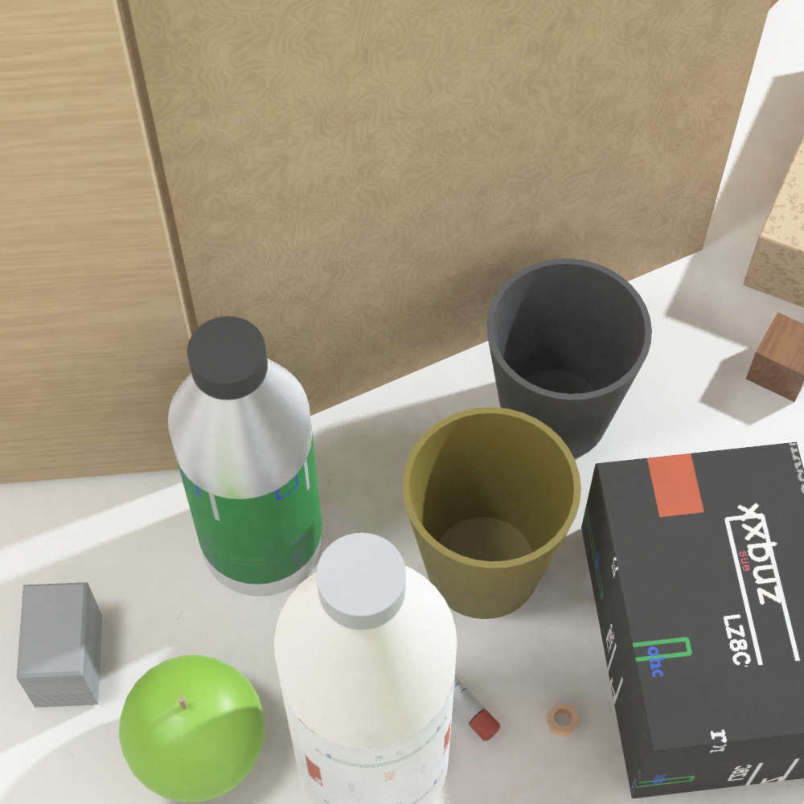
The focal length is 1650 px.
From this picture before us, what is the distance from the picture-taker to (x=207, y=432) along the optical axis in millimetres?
655

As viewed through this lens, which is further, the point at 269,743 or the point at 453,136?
the point at 269,743

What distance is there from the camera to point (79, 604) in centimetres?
72.8

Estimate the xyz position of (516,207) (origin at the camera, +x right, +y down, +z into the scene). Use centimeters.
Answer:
(5.2, -8.8, 74.7)

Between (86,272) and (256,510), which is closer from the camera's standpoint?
(86,272)

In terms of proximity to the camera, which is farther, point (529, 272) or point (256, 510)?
point (529, 272)

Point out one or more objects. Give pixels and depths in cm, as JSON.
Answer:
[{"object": "nut", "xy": [566, 711], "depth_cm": 74.3}, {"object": "cup", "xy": [568, 346], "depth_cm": 81.2}]

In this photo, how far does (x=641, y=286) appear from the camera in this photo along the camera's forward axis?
2.811 ft

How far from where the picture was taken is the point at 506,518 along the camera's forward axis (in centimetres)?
78.6

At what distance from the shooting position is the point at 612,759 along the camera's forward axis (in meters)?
0.737

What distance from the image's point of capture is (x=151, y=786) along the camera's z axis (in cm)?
69.8

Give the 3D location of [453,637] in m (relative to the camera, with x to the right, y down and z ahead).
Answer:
(0.019, 0.086, 0.607)

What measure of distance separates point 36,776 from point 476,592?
0.694 feet

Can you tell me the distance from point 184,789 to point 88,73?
30.8 cm

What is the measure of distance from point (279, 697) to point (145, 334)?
0.181m

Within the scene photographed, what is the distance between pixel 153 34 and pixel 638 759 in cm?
36.1

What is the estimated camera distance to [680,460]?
73.0 cm

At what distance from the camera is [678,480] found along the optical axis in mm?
726
